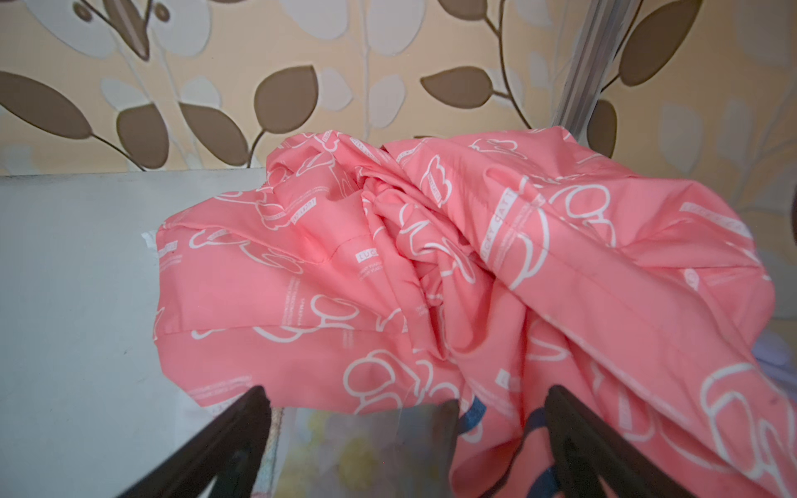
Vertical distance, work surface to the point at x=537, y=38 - 0.14 m
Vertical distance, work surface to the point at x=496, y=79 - 0.10 m
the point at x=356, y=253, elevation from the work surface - 0.07 m
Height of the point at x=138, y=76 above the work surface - 0.11 m
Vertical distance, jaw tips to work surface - 0.09 m
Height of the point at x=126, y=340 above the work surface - 0.00 m
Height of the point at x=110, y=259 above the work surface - 0.00 m
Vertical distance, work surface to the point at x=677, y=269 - 0.10 m
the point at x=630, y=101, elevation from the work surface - 0.09 m
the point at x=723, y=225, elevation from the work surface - 0.11 m
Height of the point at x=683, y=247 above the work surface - 0.10 m
